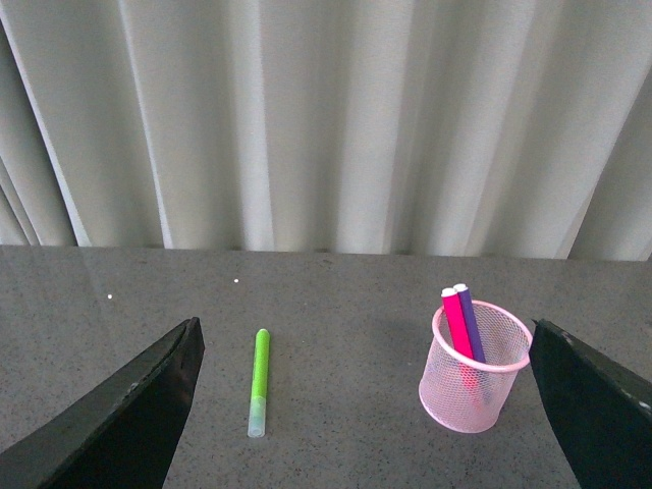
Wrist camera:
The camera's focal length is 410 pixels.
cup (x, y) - (476,374)
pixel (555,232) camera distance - 65 centimetres
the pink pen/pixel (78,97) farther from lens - pixel (78,97)
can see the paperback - no
